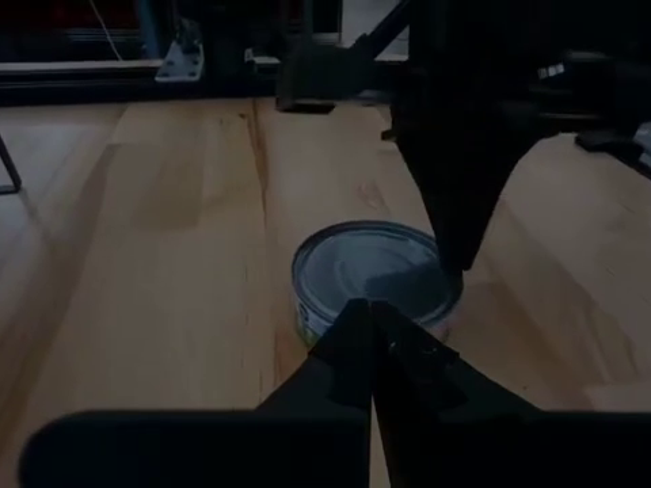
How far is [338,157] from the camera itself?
1.295 ft

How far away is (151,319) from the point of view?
23.3cm

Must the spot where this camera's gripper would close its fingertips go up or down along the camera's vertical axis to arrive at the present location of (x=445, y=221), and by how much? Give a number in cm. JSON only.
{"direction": "up", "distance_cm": 3.1}

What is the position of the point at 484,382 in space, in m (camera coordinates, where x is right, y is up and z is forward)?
(0.024, -0.021, 0.065)

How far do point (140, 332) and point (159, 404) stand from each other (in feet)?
0.155

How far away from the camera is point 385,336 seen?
0.083 m

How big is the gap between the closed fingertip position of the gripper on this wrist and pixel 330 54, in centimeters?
11.3

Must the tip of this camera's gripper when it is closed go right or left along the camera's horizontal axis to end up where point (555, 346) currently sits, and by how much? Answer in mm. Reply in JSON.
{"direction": "right", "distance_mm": 105}

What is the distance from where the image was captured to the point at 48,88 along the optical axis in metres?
0.480

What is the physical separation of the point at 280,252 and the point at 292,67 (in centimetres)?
13.5

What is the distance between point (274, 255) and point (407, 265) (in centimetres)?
9.2

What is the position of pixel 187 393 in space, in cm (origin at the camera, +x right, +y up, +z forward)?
(-6.2, -6.7, 19.7)

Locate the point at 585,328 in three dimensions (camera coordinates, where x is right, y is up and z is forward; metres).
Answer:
(0.140, -0.046, 0.231)

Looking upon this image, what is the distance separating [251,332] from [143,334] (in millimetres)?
55

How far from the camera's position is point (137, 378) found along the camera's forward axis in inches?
8.00

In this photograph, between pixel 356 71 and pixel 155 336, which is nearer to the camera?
pixel 356 71

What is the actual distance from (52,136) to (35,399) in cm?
31.3

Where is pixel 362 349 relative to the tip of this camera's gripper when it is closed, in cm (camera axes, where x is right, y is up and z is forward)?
(-0.6, 0.2, -3.2)

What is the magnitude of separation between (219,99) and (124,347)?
1.198 ft

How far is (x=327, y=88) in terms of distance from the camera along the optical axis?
0.565 ft

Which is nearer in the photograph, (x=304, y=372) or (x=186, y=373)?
(x=304, y=372)

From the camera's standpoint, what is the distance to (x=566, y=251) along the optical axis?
28.6cm

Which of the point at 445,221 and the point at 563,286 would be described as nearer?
the point at 445,221

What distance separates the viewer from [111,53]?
2.879 m

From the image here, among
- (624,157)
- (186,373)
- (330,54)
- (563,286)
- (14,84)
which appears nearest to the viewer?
(330,54)

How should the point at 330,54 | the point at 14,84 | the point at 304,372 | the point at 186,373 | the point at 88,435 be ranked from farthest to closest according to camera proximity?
the point at 14,84 → the point at 186,373 → the point at 330,54 → the point at 304,372 → the point at 88,435

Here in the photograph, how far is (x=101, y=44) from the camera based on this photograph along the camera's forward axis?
2.860 meters
